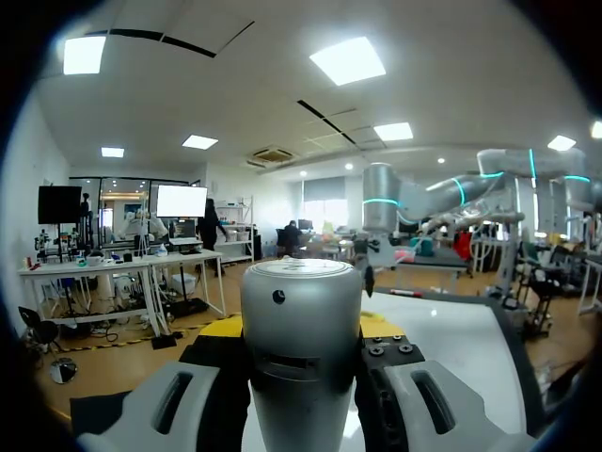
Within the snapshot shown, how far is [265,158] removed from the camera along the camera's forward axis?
14.812 ft

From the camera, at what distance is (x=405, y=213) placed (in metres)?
0.519

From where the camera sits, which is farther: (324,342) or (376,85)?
(376,85)

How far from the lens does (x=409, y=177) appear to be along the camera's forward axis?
4408mm

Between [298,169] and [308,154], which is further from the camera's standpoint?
[298,169]

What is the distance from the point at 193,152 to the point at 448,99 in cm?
467.6

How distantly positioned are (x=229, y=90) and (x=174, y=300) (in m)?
2.759

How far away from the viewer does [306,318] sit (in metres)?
0.069

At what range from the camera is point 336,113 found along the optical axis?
2.475 metres

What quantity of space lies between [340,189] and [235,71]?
4.163 meters

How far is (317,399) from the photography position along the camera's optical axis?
0.216ft

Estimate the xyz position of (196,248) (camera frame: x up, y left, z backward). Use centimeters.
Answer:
(-17.0, 123.6, -200.7)

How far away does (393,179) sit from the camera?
0.497m

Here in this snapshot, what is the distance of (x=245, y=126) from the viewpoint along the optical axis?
9.244ft

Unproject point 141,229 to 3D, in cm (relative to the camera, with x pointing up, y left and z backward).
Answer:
(5.1, 220.6, -200.9)

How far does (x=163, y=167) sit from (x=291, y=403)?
581.1 cm

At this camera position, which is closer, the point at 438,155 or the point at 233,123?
the point at 233,123
